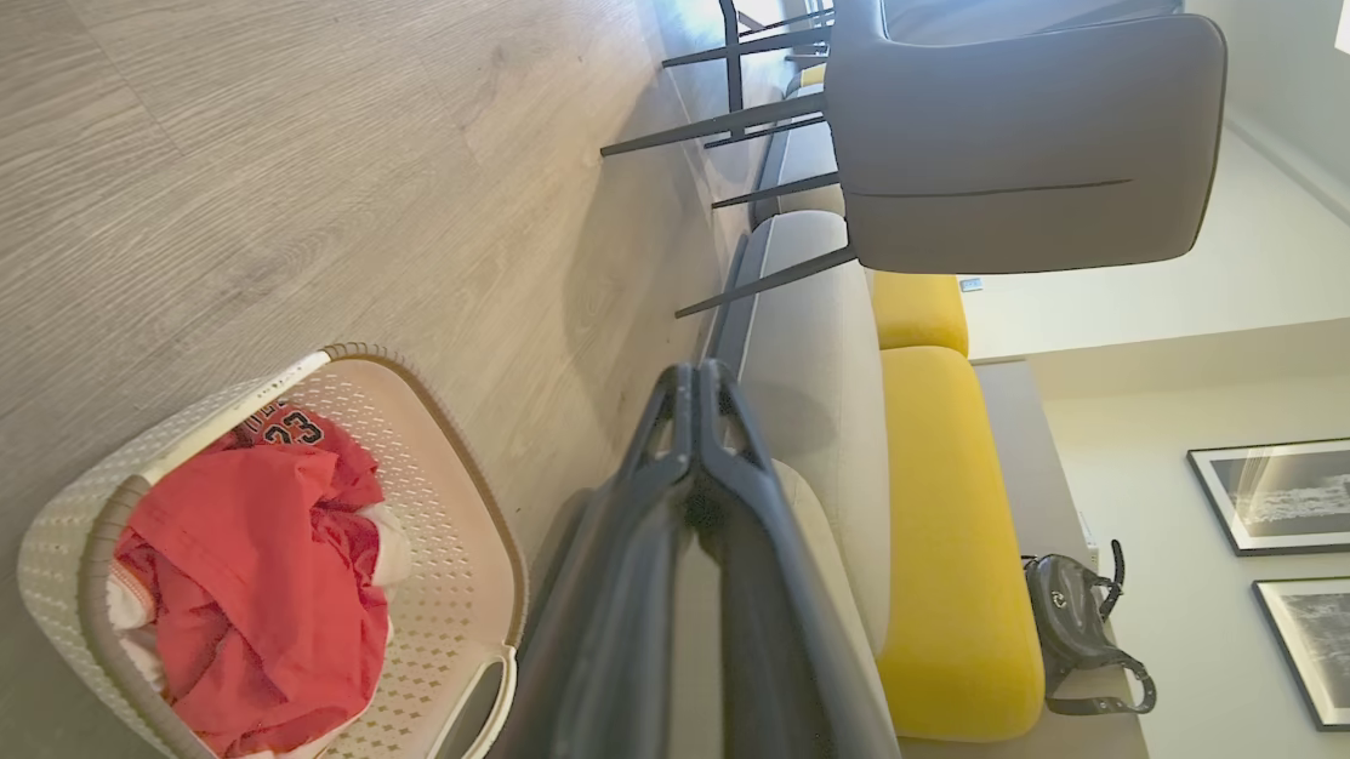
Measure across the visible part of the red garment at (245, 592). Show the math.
Real span: about 15.5 cm
Edge pixels: (154, 624), (377, 546)
Span in the image = sqrt((377 - 154)^2 + (624 - 546)^2) = 236 px
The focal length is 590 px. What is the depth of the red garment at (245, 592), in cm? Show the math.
Depth = focal length * real span / span in the image = 590 * 15.5 / 236 = 38.8 cm
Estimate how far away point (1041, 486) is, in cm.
199.1
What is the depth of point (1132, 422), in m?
2.266
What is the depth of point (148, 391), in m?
0.397
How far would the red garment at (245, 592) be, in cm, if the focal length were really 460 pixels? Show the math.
Depth = focal length * real span / span in the image = 460 * 15.5 / 236 = 30.2 cm
